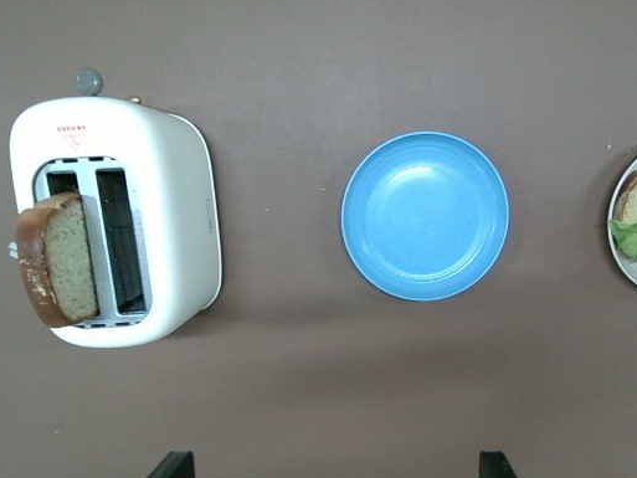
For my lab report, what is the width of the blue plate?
approximately 19.8 cm

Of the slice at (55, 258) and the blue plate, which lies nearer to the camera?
the slice

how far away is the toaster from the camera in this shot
approximately 41.0 cm

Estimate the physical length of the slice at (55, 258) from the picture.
approximately 10.1 cm

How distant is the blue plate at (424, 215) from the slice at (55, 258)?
approximately 38.1 cm

